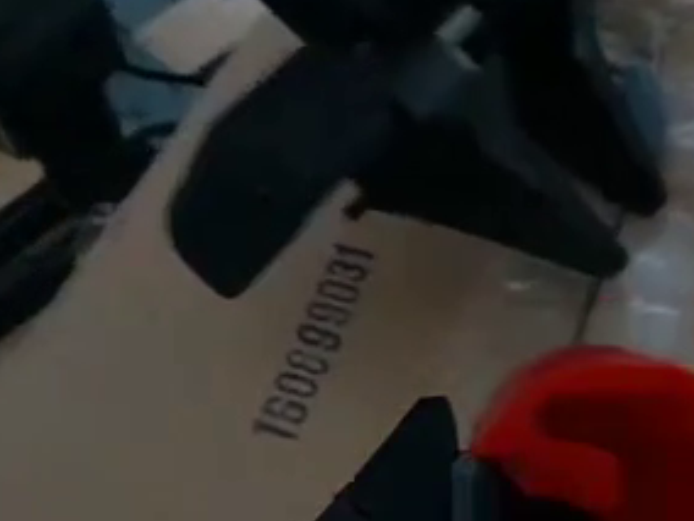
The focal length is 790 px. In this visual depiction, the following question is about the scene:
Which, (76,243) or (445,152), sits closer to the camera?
(445,152)

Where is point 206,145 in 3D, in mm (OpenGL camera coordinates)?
(-30, 25, -177)

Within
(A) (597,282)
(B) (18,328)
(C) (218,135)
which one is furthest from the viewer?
(B) (18,328)

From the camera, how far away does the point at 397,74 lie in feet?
0.63

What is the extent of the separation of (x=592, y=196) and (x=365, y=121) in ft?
0.36

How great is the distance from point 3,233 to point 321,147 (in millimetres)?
412

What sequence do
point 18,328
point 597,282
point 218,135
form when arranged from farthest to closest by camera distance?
point 18,328 → point 597,282 → point 218,135

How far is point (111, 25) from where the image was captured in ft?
1.46

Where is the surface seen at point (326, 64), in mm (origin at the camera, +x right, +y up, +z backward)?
(-4, 43, -177)

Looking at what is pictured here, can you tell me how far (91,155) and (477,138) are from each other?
12.89 inches

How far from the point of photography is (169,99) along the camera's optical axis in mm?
550

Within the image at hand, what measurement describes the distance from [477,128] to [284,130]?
0.06m

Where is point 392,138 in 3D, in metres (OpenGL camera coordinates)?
(0.011, 0.028, -0.185)

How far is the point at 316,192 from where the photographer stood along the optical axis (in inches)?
6.62

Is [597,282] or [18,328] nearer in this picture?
[597,282]

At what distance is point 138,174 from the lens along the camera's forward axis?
0.50 meters

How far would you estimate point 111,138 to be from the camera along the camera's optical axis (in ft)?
1.56

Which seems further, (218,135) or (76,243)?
(76,243)

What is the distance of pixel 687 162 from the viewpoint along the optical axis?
25.2 centimetres

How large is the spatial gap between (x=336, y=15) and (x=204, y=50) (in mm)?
430

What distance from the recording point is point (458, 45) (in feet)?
0.73

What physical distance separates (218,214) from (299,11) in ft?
0.18

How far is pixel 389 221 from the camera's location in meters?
0.25
